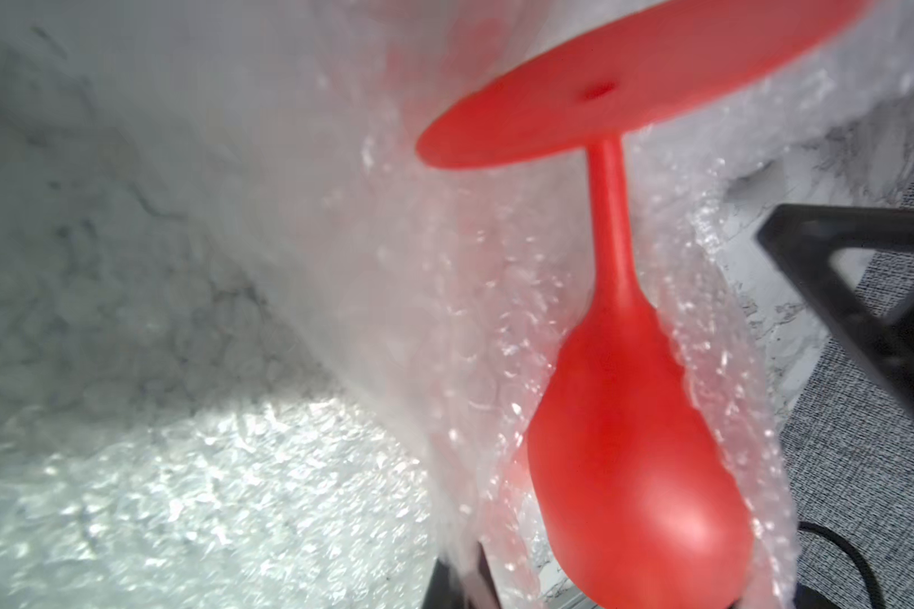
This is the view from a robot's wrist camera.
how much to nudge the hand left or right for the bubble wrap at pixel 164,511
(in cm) 7.8 centimeters left.
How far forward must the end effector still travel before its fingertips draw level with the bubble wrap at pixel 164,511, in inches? About 0.4 inches.
